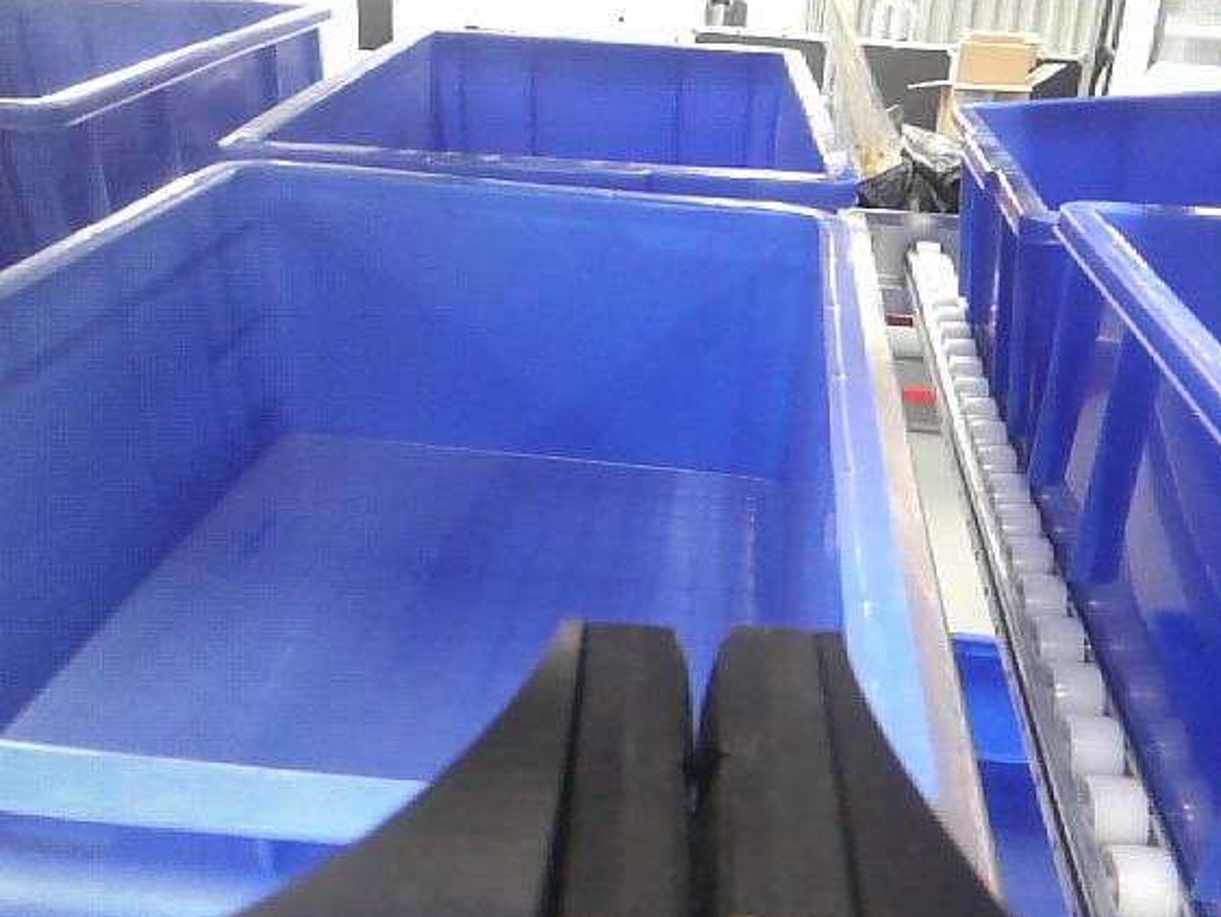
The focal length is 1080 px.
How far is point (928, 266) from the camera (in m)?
1.040
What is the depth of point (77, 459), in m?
0.443
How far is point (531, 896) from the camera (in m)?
0.071
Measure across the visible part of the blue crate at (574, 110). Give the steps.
Real span ≈ 34.5 cm
Edges: (316, 88), (831, 132)
Span in pixels = √((831 − 316)² + (132 − 88)²) = 517 px
